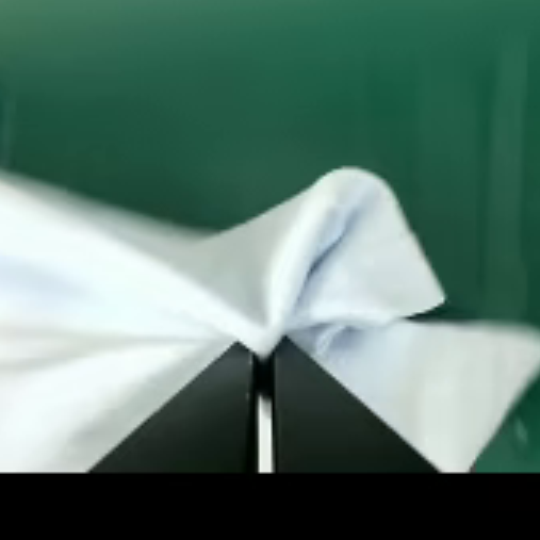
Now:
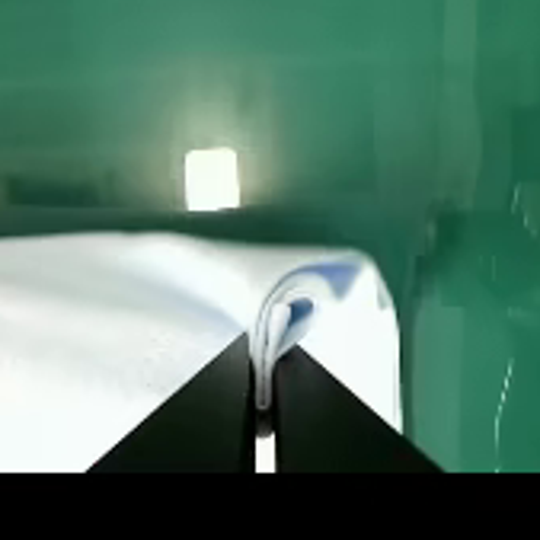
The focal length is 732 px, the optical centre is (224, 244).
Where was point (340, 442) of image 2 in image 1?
on the gripper
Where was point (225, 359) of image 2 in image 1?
on the gripper
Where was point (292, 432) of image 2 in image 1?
on the gripper
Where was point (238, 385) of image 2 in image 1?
on the gripper
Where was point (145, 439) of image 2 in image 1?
on the gripper
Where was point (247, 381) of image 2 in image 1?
on the gripper
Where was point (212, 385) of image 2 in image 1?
on the gripper
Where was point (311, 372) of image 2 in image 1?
on the gripper
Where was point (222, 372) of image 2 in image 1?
on the gripper
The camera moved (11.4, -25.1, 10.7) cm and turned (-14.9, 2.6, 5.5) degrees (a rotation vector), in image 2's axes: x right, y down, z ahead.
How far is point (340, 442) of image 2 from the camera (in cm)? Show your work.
In image 1: it moves with the camera, so can't triangulate
Depth by eye ≈ 11.1 cm
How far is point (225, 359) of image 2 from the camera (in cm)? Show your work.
In image 1: it moves with the camera, so can't triangulate
Depth by eye ≈ 14.9 cm
